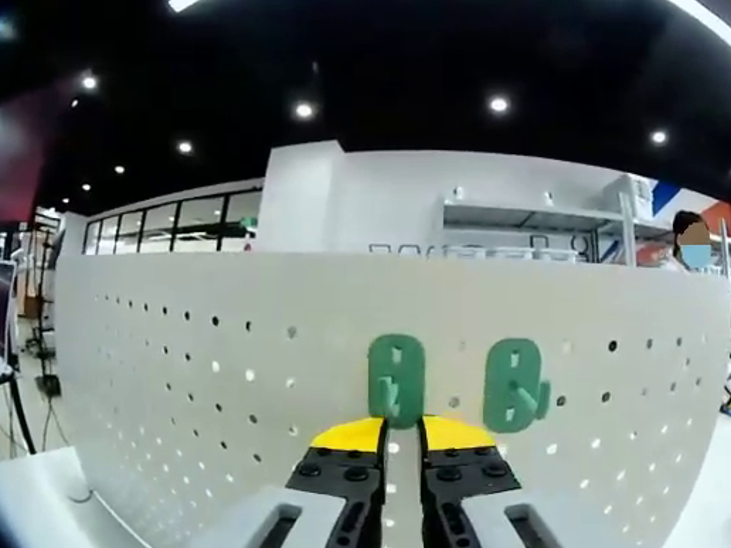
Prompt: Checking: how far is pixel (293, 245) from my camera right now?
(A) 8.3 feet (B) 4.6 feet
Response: A

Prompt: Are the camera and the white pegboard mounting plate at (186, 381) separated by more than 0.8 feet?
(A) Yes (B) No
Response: B

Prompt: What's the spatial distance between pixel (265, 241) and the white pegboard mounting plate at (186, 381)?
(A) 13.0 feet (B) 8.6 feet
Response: B

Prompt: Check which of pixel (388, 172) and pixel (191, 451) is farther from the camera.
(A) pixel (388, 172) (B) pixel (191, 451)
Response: A

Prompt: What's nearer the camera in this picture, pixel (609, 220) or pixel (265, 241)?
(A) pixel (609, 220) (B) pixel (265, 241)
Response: A

